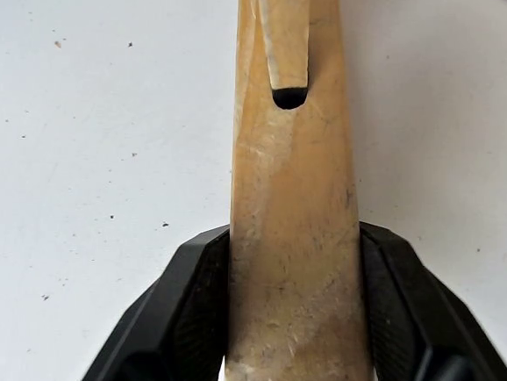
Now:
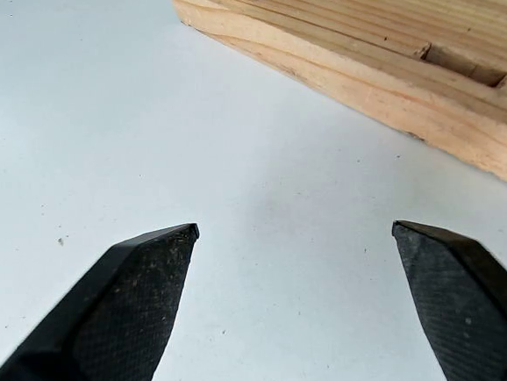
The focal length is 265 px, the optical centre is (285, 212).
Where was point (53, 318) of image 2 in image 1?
on the gripper
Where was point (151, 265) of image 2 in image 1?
on the gripper
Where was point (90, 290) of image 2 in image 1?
on the gripper
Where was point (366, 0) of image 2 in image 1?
out of view
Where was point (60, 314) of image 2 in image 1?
on the gripper
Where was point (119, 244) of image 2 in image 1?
on the gripper
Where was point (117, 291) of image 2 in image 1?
on the gripper
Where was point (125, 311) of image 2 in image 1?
on the gripper
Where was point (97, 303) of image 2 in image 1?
on the gripper
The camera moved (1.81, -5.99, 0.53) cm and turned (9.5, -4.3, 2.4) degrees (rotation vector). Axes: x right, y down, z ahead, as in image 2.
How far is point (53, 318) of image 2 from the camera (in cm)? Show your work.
Match in image 1: it moves with the camera, so can't triangulate
Depth ≈ 5.1 cm
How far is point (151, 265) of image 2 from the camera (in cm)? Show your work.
Match in image 1: it moves with the camera, so can't triangulate
Depth ≈ 6.9 cm
